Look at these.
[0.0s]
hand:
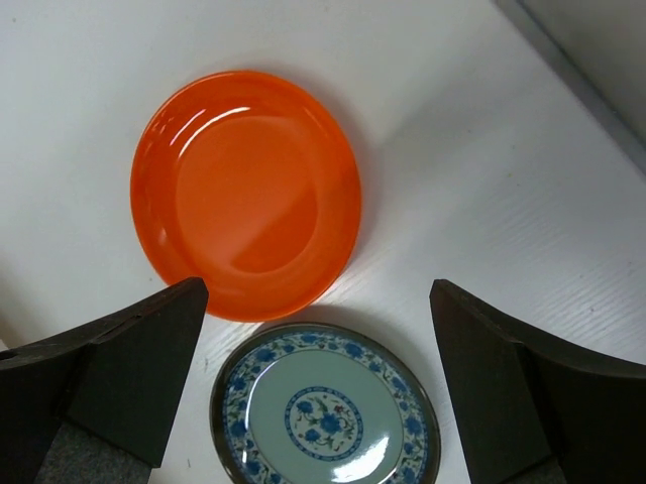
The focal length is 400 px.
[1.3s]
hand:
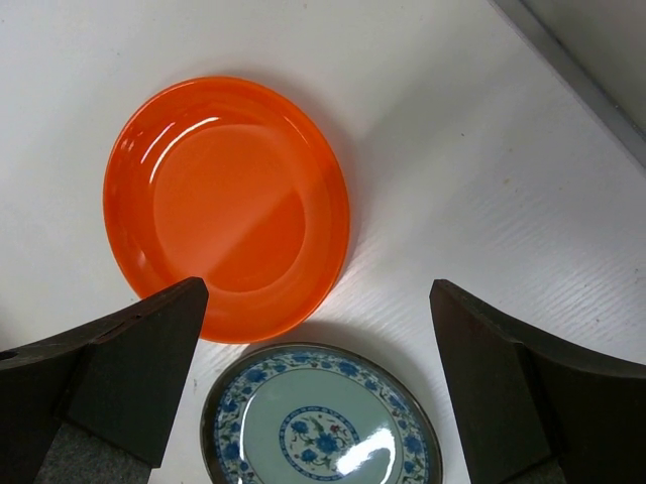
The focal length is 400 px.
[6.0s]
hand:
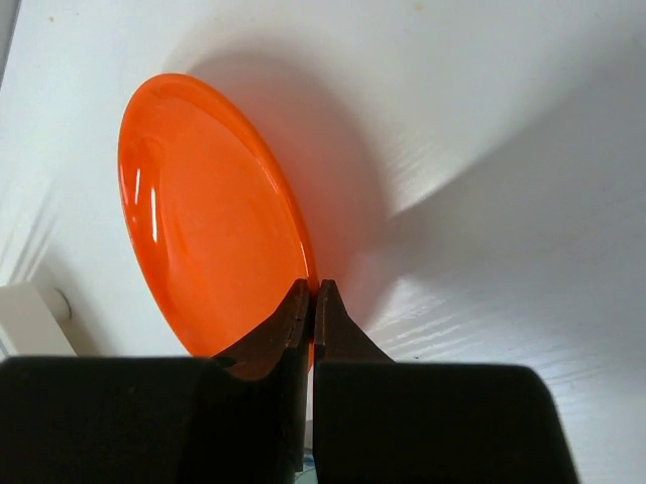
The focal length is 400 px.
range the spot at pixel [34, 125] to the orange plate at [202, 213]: 6.8 inches
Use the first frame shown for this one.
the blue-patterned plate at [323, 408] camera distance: 10.2 inches
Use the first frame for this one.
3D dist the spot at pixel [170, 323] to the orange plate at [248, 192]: 5.4 inches
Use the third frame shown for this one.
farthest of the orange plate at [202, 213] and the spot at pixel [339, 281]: the orange plate at [202, 213]
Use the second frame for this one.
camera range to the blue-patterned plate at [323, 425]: 9.7 inches
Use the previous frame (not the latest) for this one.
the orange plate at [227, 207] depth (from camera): 9.1 inches
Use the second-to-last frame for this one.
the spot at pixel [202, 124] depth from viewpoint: 8.7 inches
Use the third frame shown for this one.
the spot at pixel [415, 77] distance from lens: 5.2 inches
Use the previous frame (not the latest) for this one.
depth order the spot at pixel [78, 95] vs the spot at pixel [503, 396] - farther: the spot at pixel [78, 95]
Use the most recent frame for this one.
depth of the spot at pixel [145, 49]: 7.7 inches
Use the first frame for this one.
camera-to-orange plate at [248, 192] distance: 9.7 inches
